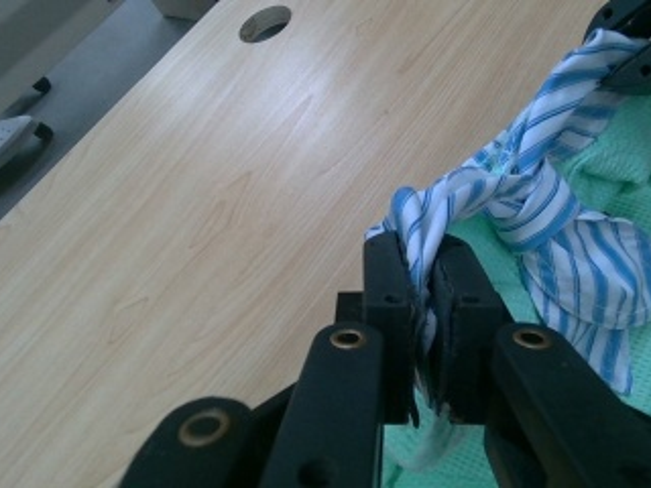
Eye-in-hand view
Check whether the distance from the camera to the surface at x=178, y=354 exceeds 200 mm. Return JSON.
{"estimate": true}
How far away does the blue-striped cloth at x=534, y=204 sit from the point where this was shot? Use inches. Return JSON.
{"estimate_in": 3.8}
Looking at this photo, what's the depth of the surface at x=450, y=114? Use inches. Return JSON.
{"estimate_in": 10.0}
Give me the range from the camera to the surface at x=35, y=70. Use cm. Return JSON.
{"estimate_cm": 112.3}
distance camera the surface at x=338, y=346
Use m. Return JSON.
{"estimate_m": 0.069}
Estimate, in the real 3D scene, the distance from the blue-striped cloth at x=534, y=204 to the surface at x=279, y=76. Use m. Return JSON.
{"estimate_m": 0.274}
